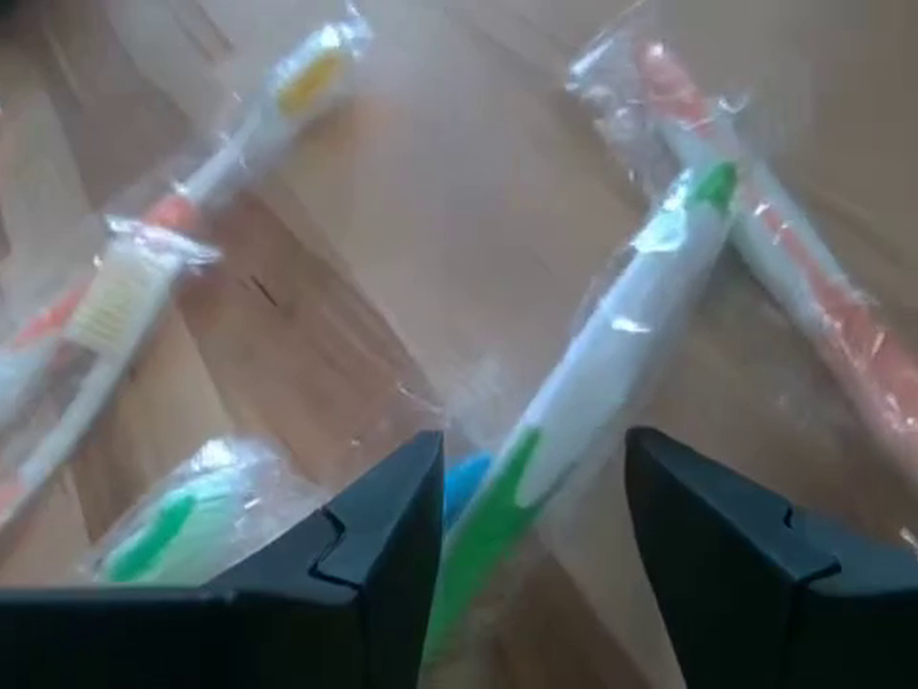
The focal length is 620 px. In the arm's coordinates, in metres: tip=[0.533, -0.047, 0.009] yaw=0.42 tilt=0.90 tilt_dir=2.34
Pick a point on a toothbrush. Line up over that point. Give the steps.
Toothbrush: at (582, 395)
Spot straight below the gripper: (545, 449)
Gap right in the picture ≈ 0.009 m
Gap up in the picture ≈ 0.007 m
Picture right, in the arm's axes = (cos(yaw), sin(yaw)) = (cos(0.42), sin(0.42)) = (0.913, 0.408)
Picture up, in the arm's axes = (-sin(yaw), cos(yaw)) = (-0.408, 0.913)
Move = gap right * picture right + gap up * picture up = 0.009 * (0.913, 0.408) + 0.007 * (-0.408, 0.913) = (0.005, 0.010) m
Target = tip + move = (0.533, -0.047) + (0.005, 0.010) = (0.538, -0.037) m
Length of the move = sqrt(0.005^2 + 0.010^2) = 0.011 m
Lined up before the move (within 0.02 m)? 0.011 < 0.02, so yes
